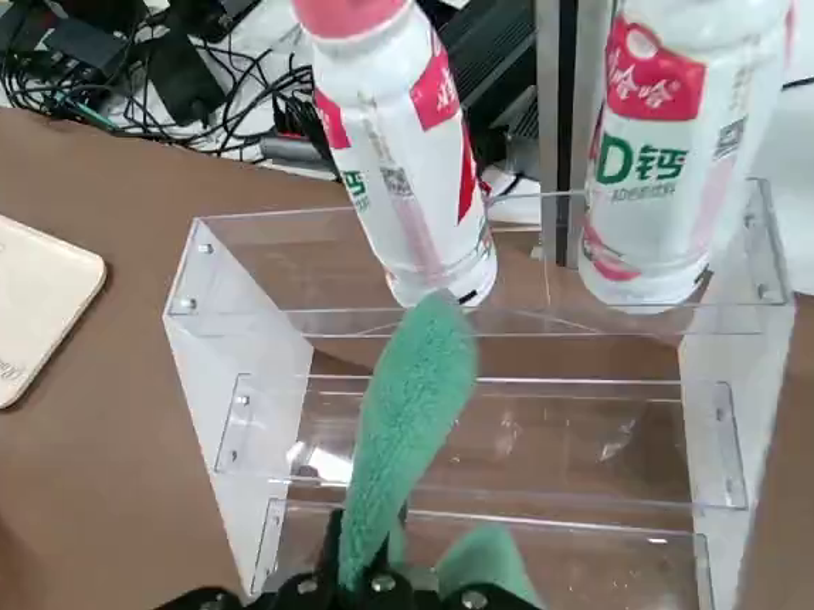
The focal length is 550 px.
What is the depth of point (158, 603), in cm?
48.3
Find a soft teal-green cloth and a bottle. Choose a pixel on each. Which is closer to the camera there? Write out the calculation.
Soft teal-green cloth: pixel (421, 386), depth ≈ 14.9 cm
Bottle: pixel (386, 95), depth ≈ 19.2 cm
Compare the depths: 14.9 < 19.2
Closer: soft teal-green cloth
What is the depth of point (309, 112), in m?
0.643
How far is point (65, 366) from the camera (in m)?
0.630
